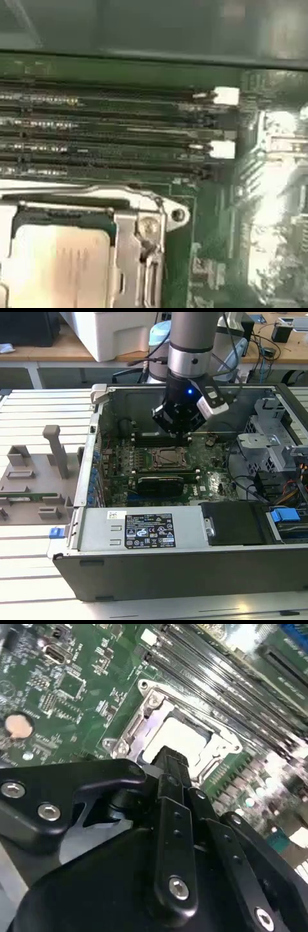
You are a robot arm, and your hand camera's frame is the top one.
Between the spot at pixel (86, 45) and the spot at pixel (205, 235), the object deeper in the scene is the spot at pixel (205, 235).
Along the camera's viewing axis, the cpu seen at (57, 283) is 21cm out.
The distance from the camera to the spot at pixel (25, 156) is 21cm.
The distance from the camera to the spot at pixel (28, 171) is 21cm.
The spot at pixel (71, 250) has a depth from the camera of 21cm.
